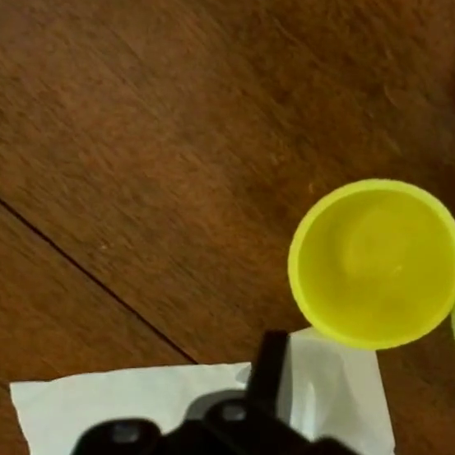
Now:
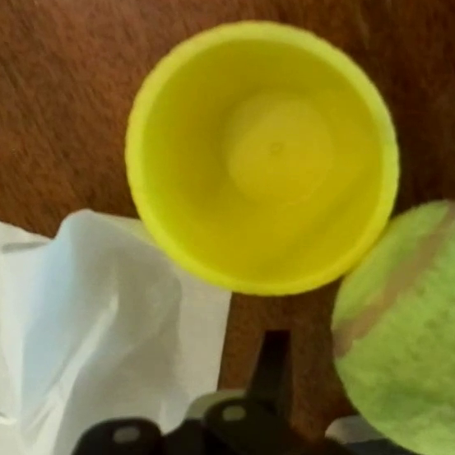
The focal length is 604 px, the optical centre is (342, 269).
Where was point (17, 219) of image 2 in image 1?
[220, 358]
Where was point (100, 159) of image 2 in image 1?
[259, 298]
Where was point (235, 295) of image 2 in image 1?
[379, 353]
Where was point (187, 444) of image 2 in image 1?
on the gripper
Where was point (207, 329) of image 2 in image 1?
[368, 378]
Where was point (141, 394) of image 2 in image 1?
[346, 439]
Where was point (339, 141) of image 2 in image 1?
[408, 222]
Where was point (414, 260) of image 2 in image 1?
out of view
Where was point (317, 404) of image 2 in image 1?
out of view
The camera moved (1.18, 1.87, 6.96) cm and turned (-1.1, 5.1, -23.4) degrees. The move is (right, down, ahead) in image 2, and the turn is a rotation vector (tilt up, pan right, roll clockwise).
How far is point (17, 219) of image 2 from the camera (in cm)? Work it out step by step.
Match in image 1: (220, 358)
Lens distortion: small
With the camera's turn undone = (220, 358) rotated by (1.1, -5.1, 23.4) degrees = (141, 281)
Shift in x = 141 - 17 = 124 px
Pixels from centre = 141 - 342 = -201 px
Depth = (focal length * move right - pixels from centre * move ahead) / shift = (604 * 1.18 - (-201) * 6.96) / 124 = (712.72 - (-1398.96)) / 124 = 2111.68 / 124 = 17.0 cm
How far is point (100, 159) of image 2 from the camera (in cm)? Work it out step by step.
Match in image 1: (259, 298)
Lens distortion: small
With the camera's turn undone = (259, 298) rotated by (1.1, -5.1, 23.4) degrees = (202, 240)
Shift in x = 202 - 100 = 102 px
Pixels from centre = 202 - 342 = -140 px
Depth = (focal length * move right - pixels from centre * move ahead) / shift = (604 * 1.18 - (-140) * 6.96) / 102 = (712.72 - (-974.4)) / 102 = 1687.12 / 102 = 16.5 cm
